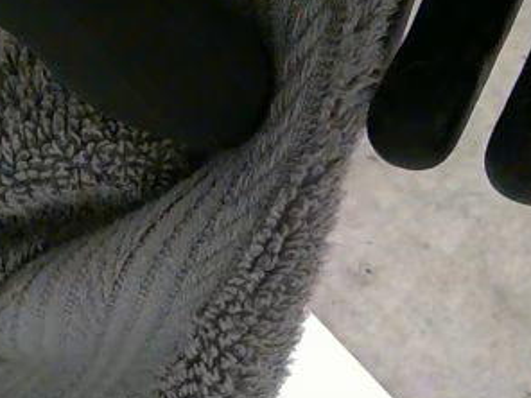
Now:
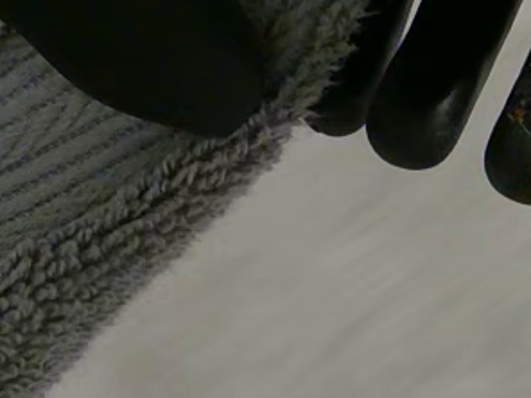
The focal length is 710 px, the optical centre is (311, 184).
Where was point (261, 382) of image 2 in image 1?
out of view
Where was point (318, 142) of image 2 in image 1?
out of view
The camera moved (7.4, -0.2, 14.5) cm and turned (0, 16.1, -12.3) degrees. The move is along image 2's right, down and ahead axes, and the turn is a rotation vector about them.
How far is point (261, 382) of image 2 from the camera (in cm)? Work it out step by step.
Same point in image 1: out of view, so can't triangulate
Depth ≈ 57.4 cm
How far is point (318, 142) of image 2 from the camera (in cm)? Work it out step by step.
Same point in image 1: out of view, so can't triangulate
Depth ≈ 57.3 cm
